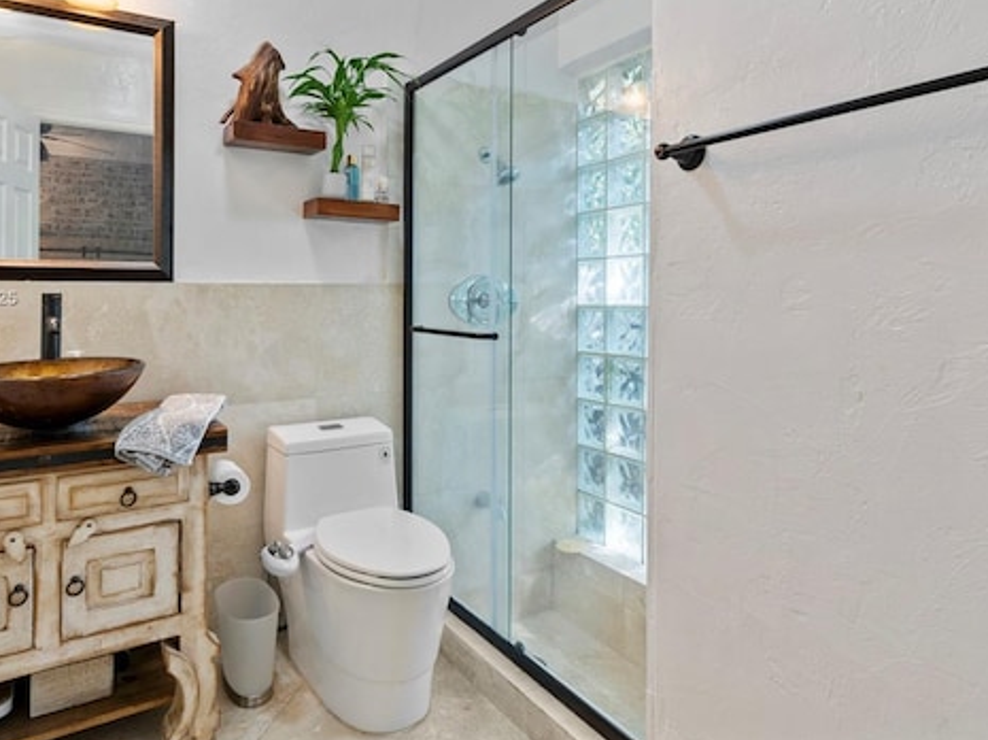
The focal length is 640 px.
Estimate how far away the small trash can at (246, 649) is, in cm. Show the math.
Endpoints: (246, 576), (246, 707)
Actual size ~ 36.3 cm
Apparent size = 707 - 576 = 131 px
Distance from the camera = focal length * actual size / apparent size = 640 * 36.3 / 131 = 177.3 cm
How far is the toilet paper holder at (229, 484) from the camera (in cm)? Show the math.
Endpoints: (229, 458), (229, 505)
Actual size ~ 12.6 cm
Apparent size = 505 - 458 = 47 px
Distance from the camera = focal length * actual size / apparent size = 640 * 12.6 / 47 = 171.6 cm
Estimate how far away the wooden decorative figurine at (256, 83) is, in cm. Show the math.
Endpoints: (263, 41), (263, 122)
Actual size ~ 25.2 cm
Apparent size = 122 - 41 = 81 px
Distance from the camera = focal length * actual size / apparent size = 640 * 25.2 / 81 = 199.1 cm
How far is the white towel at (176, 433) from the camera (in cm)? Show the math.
Endpoints: (114, 456), (226, 397)
Actual size ~ 28.7 cm
Apparent size = sqrt((226 - 114)**2 + (456 - 397)**2) = 127 px
Distance from the camera = focal length * actual size / apparent size = 640 * 28.7 / 127 = 144.6 cm
